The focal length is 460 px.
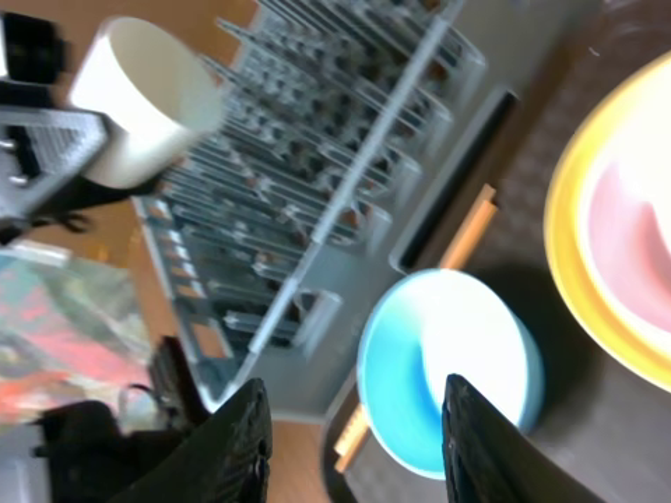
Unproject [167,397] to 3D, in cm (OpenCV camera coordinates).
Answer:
(-21.0, 18.3, 57.3)

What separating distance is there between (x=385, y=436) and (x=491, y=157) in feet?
0.670

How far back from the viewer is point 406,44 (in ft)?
1.387

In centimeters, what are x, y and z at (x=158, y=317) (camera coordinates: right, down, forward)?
(-29.2, 11.0, 75.7)

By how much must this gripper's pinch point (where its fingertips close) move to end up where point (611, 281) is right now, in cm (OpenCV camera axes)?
(13.5, -1.9, 12.5)

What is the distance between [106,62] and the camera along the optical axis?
235 millimetres

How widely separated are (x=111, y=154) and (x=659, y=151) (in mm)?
298

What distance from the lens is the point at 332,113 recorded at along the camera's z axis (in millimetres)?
484

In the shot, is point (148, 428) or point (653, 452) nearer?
point (653, 452)

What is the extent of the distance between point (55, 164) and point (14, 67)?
0.082 metres

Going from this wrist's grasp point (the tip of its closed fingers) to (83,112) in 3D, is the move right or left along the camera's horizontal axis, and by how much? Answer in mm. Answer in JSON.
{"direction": "left", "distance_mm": 136}

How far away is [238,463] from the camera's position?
7.1cm

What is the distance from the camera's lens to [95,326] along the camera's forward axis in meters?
1.039

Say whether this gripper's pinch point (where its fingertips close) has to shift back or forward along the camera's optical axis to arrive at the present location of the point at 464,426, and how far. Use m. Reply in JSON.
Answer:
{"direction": "back", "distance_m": 0.020}

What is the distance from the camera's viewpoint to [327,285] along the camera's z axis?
32.1cm

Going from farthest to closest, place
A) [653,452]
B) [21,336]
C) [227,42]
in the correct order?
[21,336] > [227,42] > [653,452]

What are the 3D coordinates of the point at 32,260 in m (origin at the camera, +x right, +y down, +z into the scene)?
(-0.644, 0.019, 0.976)

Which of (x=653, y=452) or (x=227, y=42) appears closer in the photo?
(x=653, y=452)

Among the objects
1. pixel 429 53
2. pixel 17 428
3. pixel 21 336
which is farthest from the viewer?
pixel 21 336

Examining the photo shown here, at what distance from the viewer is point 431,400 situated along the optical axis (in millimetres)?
316

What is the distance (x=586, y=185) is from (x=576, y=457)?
15.4cm

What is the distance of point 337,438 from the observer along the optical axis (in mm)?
366

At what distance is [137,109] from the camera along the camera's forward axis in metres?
0.237

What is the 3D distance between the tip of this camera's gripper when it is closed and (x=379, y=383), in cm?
22.2

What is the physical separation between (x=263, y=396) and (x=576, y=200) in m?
0.243

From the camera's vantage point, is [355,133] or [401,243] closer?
[401,243]

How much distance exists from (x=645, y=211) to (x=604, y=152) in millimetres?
42
